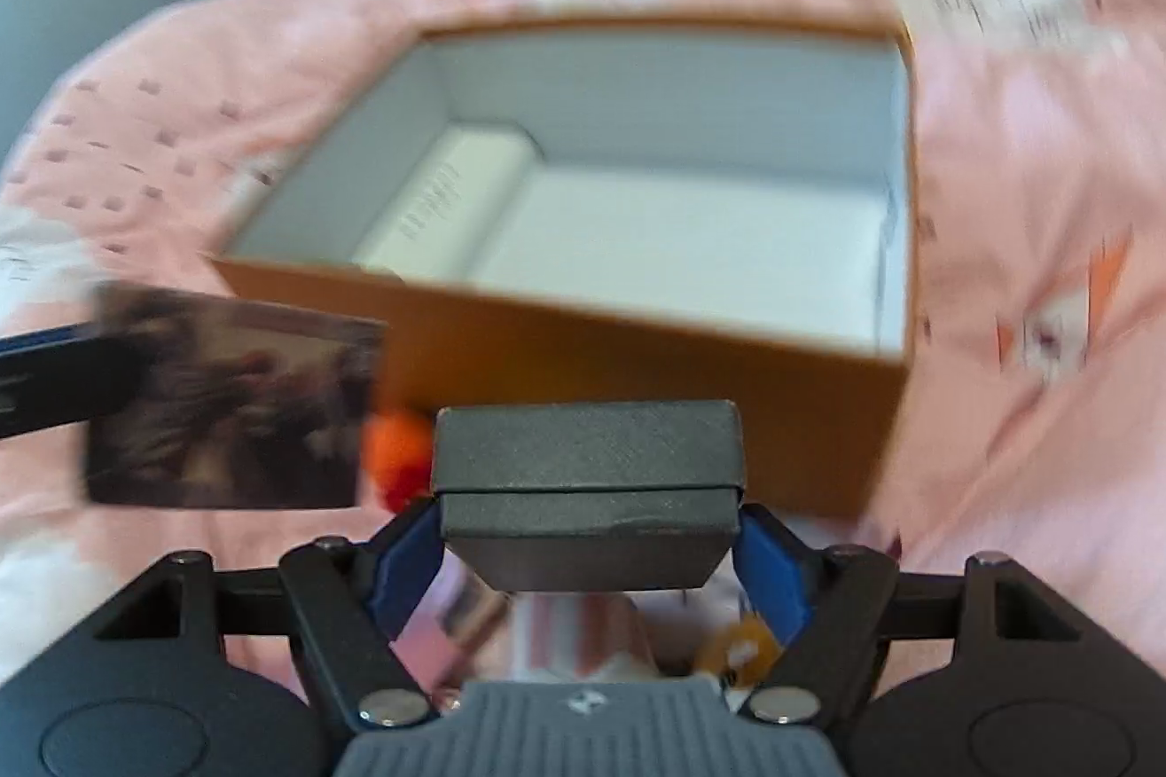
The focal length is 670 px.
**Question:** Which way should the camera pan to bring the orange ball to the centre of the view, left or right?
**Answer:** left

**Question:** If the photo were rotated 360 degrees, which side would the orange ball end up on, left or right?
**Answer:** left

